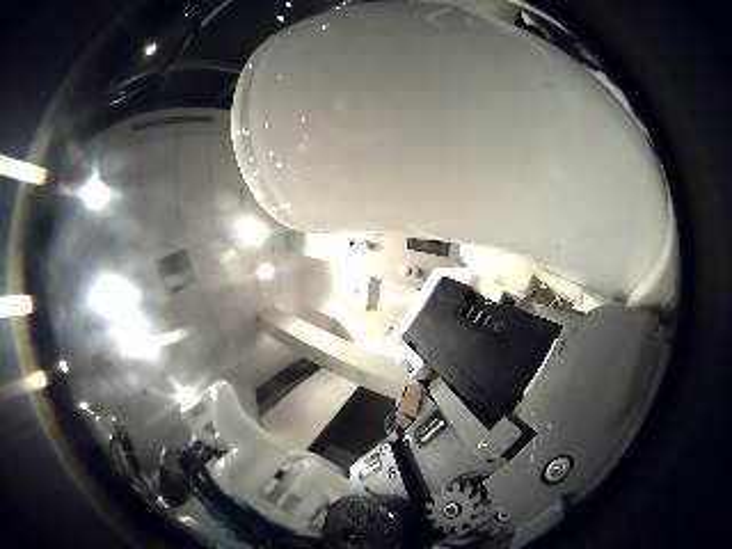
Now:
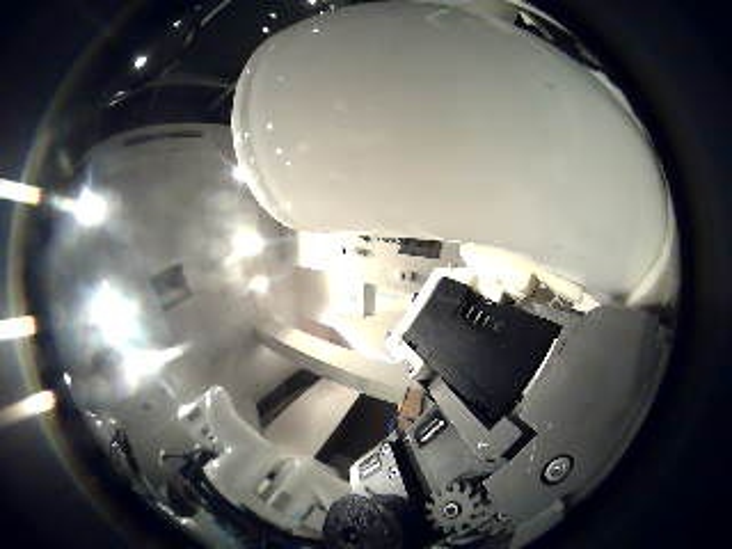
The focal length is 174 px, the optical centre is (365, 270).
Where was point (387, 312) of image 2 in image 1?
[390, 306]
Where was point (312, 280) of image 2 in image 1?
[317, 270]
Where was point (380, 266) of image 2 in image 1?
[385, 260]
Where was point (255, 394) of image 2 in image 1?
[254, 381]
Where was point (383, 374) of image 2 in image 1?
[383, 368]
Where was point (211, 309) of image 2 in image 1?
[215, 296]
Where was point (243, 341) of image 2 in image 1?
[246, 329]
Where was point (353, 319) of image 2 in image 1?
[356, 311]
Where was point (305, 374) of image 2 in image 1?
[305, 362]
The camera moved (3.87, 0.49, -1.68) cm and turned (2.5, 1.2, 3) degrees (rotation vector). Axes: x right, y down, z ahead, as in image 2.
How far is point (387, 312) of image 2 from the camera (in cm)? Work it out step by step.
In image 1: (390, 306)
Lens distortion: small
With the camera's turn undone = (390, 306) rotated by (-2.5, -1.2, -3) degrees = (389, 313)
Disparity in x = 389 - 387 = 2 px, too small to triangulate
Estimated depth ≈ 338.8 cm
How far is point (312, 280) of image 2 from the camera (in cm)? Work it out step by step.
In image 1: (317, 270)
Lens distortion: small
With the camera's turn undone = (317, 270) rotated by (-2.5, -1.2, -3) degrees = (313, 280)
Disparity in x = 313 - 312 = 1 px, too small to triangulate
Estimated depth ≈ 364.6 cm
